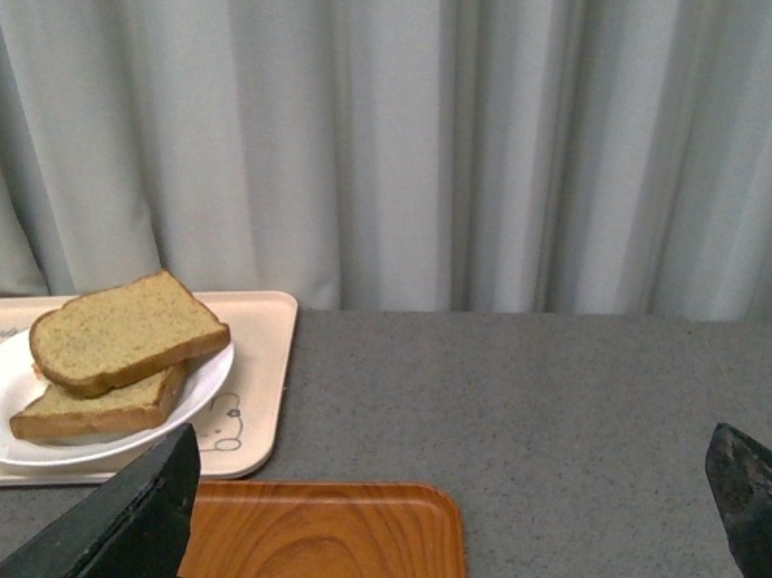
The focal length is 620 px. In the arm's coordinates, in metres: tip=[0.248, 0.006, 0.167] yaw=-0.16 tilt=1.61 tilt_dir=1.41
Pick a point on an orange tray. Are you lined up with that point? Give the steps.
Orange tray: pixel (301, 572)
Where the gripper would land, going straight down: below the picture
Gap right in the picture ≈ -0.073 m
Gap up in the picture ≈ 0.192 m
Picture right, in the arm's axes = (cos(yaw), sin(yaw)) = (cos(-0.16), sin(-0.16)) = (0.987, -0.159)
Picture up, in the arm's axes = (-sin(yaw), cos(yaw)) = (0.159, 0.987)
Move = gap right * picture right + gap up * picture up = -0.073 * (0.987, -0.159) + 0.192 * (0.159, 0.987) = (-0.042, 0.201) m
New position = tip + move = (0.248, 0.006) + (-0.042, 0.201) = (0.206, 0.207) m
Distance to move = sqrt((-0.042)^2 + 0.201^2) = 0.205 m
Lined up (within 0.02 m)? 0.205 >= 0.02, so no
